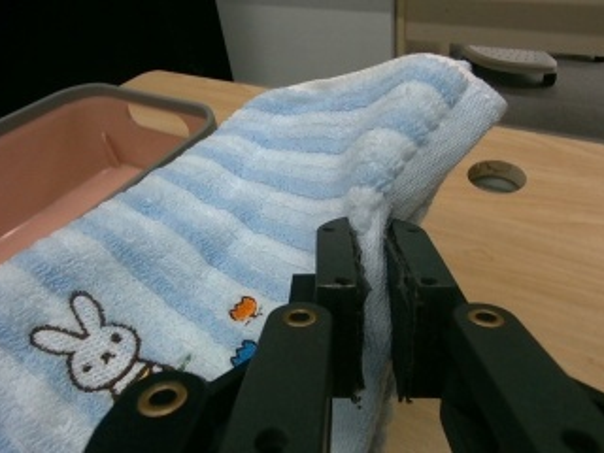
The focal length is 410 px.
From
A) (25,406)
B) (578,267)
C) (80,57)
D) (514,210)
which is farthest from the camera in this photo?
(80,57)

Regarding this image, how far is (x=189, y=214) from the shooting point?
0.443 ft

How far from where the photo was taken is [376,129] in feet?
0.401

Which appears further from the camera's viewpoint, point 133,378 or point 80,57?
point 80,57

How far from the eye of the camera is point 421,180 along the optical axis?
0.113 metres

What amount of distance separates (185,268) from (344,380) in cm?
5.8

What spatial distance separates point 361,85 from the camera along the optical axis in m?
0.162

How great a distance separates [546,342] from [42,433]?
24.8 cm

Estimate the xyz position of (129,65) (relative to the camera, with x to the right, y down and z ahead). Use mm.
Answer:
(-493, -464, 1211)

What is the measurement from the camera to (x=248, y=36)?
5.117ft

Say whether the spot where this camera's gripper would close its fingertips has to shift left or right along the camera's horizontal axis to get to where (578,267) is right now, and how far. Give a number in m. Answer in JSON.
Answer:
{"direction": "right", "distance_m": 0.173}

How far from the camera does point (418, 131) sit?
110 millimetres

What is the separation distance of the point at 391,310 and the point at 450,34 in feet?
4.601

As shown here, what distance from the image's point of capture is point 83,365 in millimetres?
94

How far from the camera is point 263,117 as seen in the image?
0.176 meters

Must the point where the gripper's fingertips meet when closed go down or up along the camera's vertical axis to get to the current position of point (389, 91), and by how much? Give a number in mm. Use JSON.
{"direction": "up", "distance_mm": 51}

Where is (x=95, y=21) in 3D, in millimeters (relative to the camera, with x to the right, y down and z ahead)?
(-531, -529, 1093)

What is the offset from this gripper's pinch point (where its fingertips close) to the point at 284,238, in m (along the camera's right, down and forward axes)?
(-0.022, -0.003, 0.011)

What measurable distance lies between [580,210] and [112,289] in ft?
1.092

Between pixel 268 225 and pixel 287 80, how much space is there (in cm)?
159.0

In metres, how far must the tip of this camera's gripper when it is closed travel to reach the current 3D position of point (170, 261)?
0.054

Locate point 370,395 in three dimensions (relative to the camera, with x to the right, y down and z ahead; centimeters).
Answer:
(1.5, 3.6, 8.7)

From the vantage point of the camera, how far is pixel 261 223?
0.432 feet

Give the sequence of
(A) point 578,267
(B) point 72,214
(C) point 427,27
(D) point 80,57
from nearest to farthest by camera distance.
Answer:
(A) point 578,267, (B) point 72,214, (D) point 80,57, (C) point 427,27

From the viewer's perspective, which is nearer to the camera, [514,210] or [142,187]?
[142,187]

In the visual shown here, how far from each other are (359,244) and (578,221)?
279 mm

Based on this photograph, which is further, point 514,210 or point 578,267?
point 514,210
